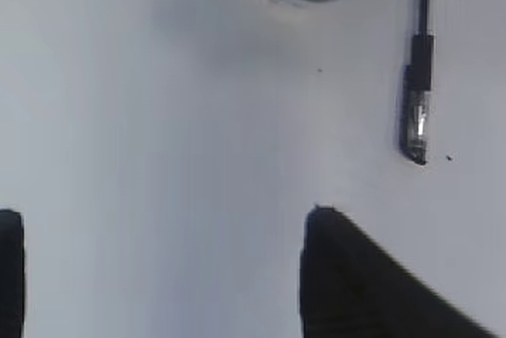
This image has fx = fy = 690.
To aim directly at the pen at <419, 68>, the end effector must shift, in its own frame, down.
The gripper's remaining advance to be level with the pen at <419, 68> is 24cm.
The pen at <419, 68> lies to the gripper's right.
